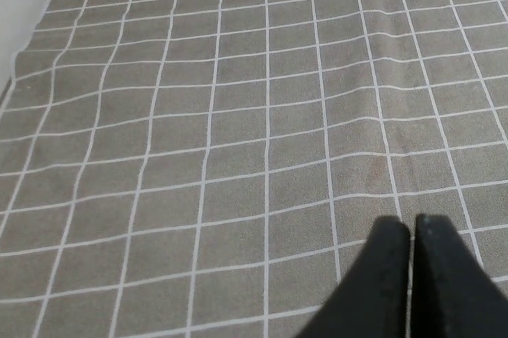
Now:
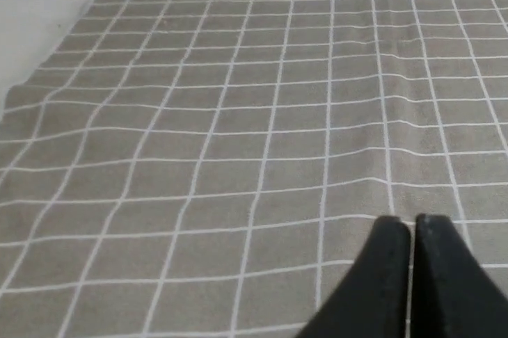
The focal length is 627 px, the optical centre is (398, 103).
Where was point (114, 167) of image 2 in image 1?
[133, 125]
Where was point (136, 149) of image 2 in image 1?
[150, 107]
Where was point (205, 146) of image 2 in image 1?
[212, 98]
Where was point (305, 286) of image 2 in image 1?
[322, 219]
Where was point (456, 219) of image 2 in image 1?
[441, 149]
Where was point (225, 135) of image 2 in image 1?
[228, 85]
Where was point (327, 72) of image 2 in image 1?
[311, 12]
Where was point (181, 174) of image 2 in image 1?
[196, 127]
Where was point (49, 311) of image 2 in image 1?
[108, 260]
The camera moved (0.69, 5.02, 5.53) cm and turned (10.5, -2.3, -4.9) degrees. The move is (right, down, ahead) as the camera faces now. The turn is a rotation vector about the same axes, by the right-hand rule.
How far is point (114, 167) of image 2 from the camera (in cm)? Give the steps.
Match in image 1: (133, 125)
Lens distortion: small
Without the rotation = (133, 125) rotated by (-10.5, 2.3, 4.9) degrees = (151, 219)
Shift in y = 219 - 167 = 52 px
Pixels from centre = 219 - 103 = 116 px
Depth = (focal length * move down - pixels from centre * move ahead) / shift = (627 * 5.02 - 116 * 5.53) / 52 = (3147.54 - 641.48) / 52 = 2506.06 / 52 = 48.2 cm
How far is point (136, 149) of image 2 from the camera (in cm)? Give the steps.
Match in image 1: (150, 107)
Lens distortion: small
Without the rotation = (150, 107) rotated by (-10.5, 2.3, 4.9) degrees = (171, 202)
Shift in y = 202 - 149 = 53 px
Pixels from centre = 202 - 103 = 99 px
Depth = (focal length * move down - pixels from centre * move ahead) / shift = (627 * 5.02 - 99 * 5.53) / 53 = (3147.54 - 547.47) / 53 = 2600.07 / 53 = 49.1 cm
